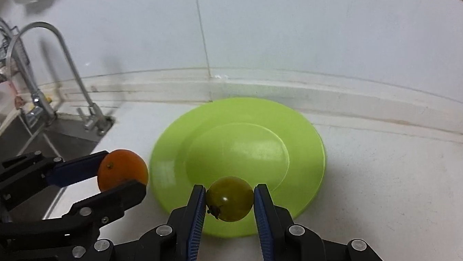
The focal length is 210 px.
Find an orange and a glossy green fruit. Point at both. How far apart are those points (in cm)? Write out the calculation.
Orange: pixel (120, 166), depth ≈ 12.5 cm
Glossy green fruit: pixel (229, 198), depth ≈ 10.7 cm
Gap in the image plane ≈ 7.2 cm
Depth gap = 12.5 - 10.7 = 1.8 cm
Distance = √(gap in the image plane² + depth gap²) = √(7.2² + 1.8²) = 7.4 cm
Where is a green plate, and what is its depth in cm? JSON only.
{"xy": [257, 141], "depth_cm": 28.3}
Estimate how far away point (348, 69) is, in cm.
27.3
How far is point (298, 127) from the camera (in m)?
0.278
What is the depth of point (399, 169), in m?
0.220
